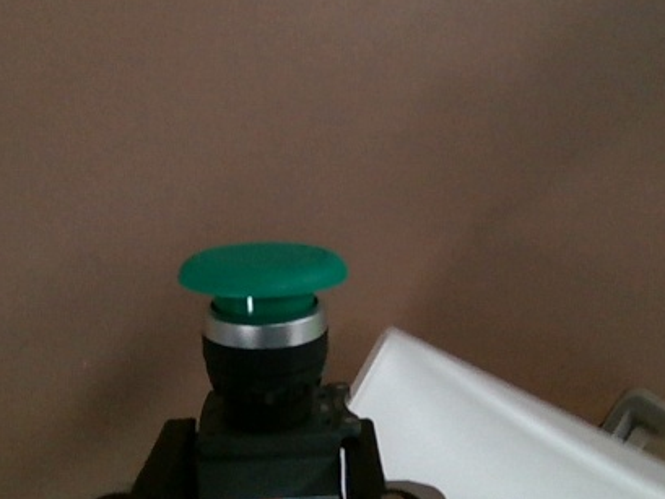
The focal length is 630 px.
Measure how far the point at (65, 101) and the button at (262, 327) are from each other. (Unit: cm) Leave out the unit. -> 22.7
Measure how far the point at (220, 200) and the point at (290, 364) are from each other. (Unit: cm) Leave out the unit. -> 19.7
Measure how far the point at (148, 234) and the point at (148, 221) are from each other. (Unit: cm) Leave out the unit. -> 0.7
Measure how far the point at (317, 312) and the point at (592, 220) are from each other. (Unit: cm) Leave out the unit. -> 24.7
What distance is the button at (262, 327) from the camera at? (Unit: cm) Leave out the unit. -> 13.5
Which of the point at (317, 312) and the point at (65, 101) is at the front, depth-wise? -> point at (317, 312)
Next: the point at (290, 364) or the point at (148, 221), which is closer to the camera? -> point at (290, 364)
